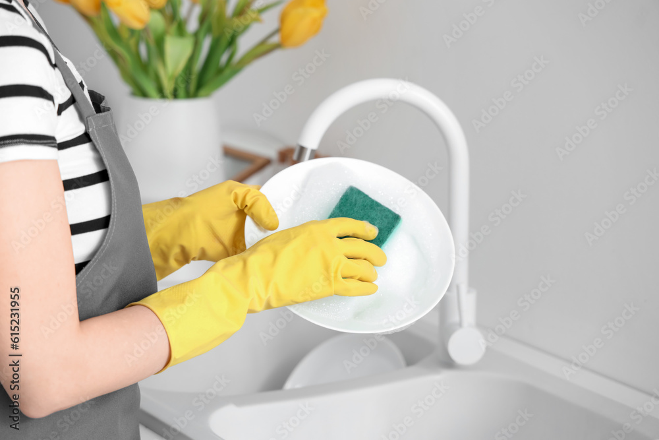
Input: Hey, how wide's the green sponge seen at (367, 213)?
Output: 6.8 cm
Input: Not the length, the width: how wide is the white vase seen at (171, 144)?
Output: 17.4 cm
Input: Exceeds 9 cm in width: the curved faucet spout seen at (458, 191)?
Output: Yes
